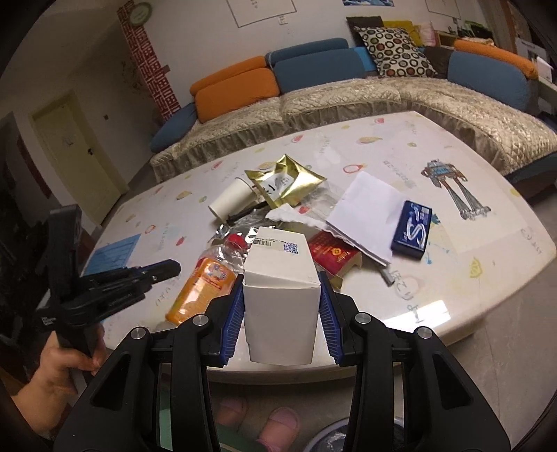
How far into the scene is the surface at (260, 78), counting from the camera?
Its depth is about 149.6 cm.
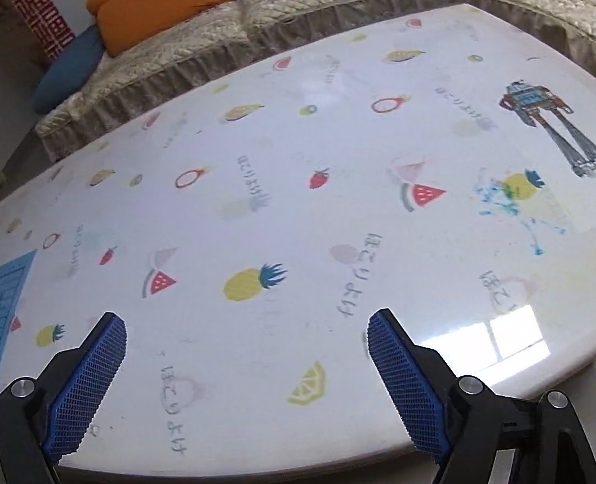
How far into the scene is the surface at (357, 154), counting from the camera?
Its depth is about 38.4 cm.
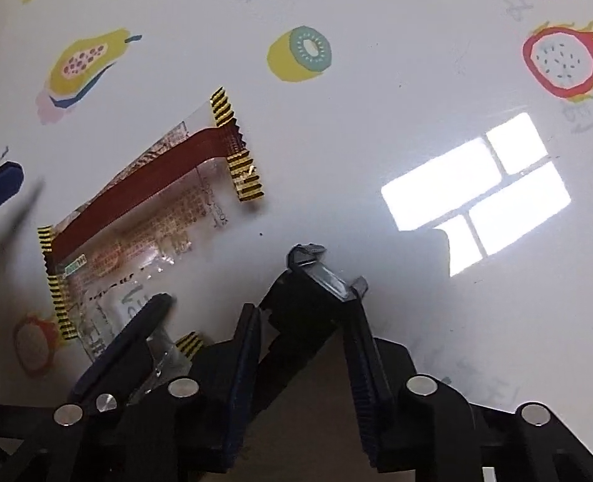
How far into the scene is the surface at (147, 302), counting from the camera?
Its depth is about 13.9 cm.
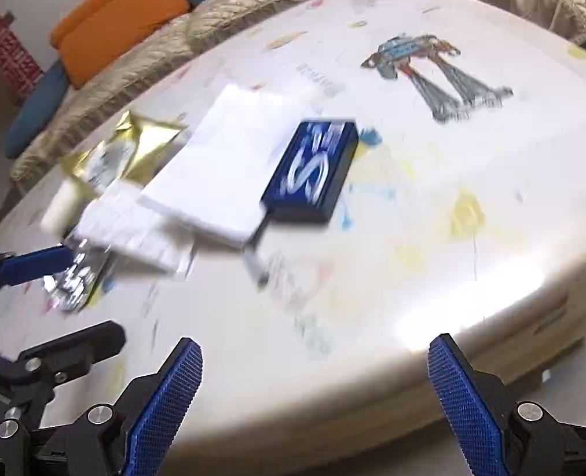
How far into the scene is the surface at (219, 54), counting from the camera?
Its depth is about 58.7 cm.
